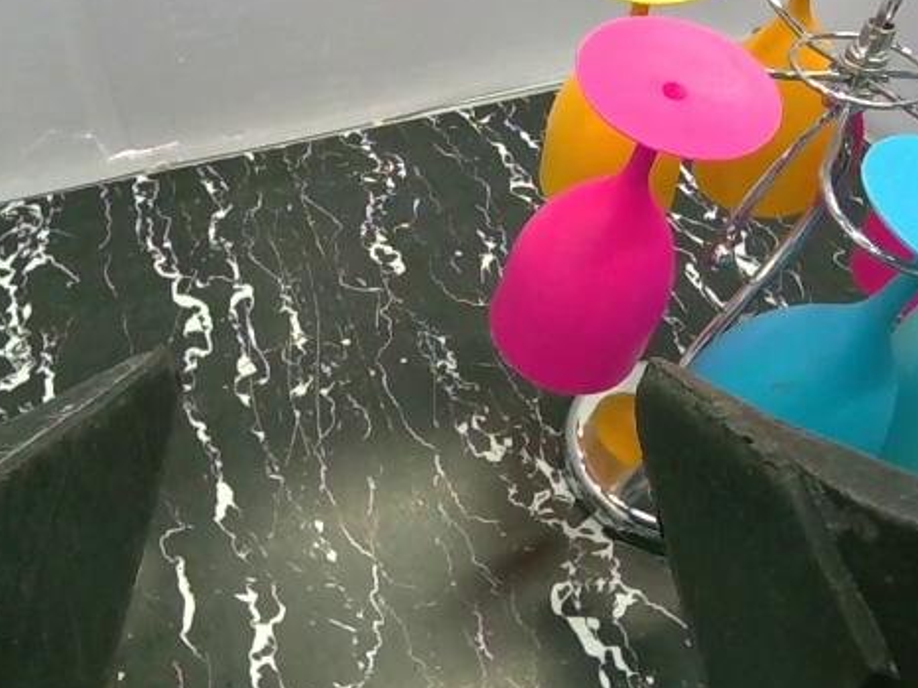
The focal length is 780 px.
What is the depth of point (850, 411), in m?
0.281
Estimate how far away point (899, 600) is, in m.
0.068
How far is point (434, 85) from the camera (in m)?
0.824
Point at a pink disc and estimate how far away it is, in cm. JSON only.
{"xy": [670, 83], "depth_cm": 28.0}
